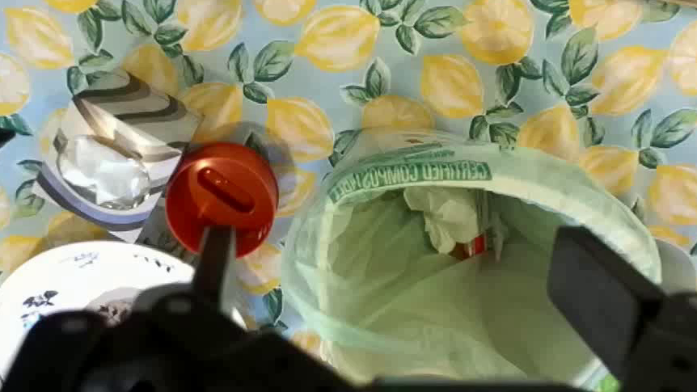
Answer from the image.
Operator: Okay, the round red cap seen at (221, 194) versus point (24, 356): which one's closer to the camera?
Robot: Point (24, 356), by the look of it.
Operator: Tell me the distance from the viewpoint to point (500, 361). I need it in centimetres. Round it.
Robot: 53 centimetres or so.
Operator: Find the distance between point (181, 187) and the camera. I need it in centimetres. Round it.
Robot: 66 centimetres, roughly.
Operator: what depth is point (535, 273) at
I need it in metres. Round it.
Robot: Roughly 0.63 metres.
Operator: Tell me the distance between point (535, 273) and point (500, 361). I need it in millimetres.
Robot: Just about 129 millimetres.
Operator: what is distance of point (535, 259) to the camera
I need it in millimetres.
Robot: 632 millimetres from the camera.
